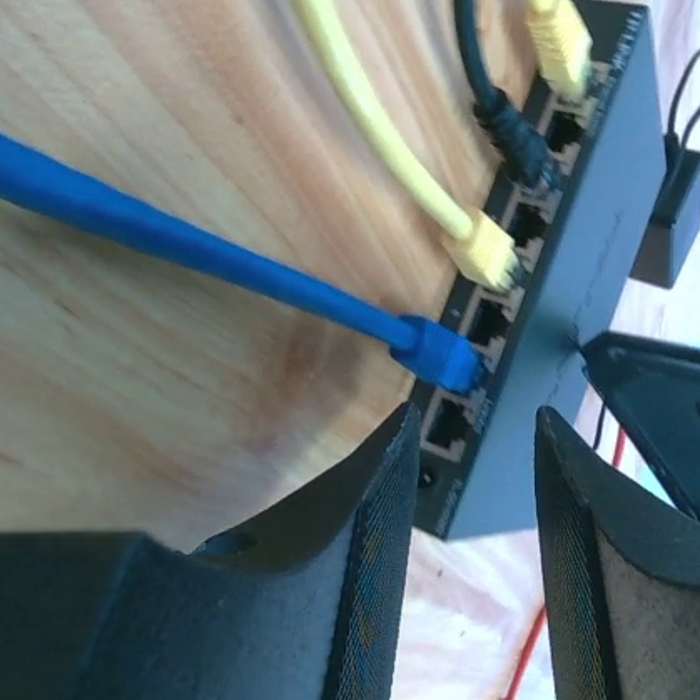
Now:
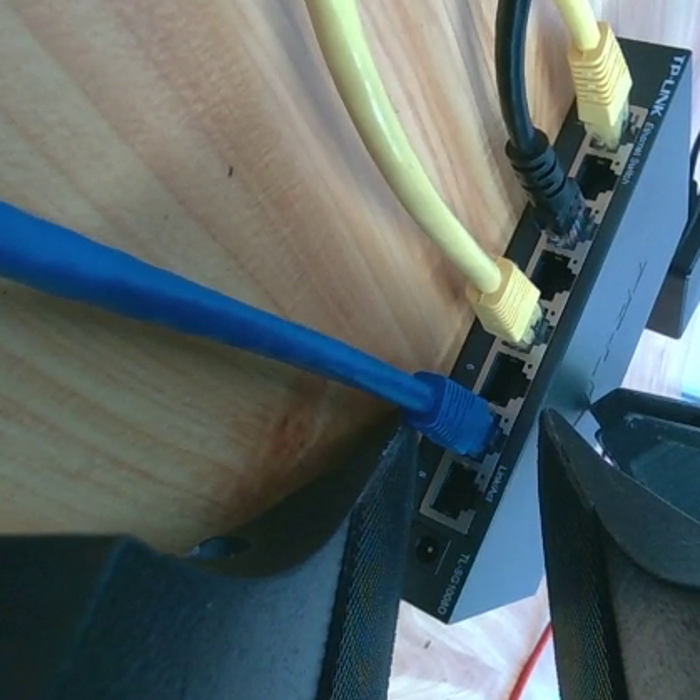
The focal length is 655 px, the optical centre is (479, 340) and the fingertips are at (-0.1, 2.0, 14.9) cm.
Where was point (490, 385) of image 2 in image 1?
[475, 329]
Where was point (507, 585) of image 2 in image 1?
[502, 513]
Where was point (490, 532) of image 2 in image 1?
[480, 458]
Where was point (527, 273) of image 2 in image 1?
[501, 222]
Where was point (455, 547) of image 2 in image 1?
[448, 473]
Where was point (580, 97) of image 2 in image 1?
[541, 56]
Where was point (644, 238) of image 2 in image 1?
[615, 188]
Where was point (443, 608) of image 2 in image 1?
[441, 528]
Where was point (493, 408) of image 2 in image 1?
[476, 348]
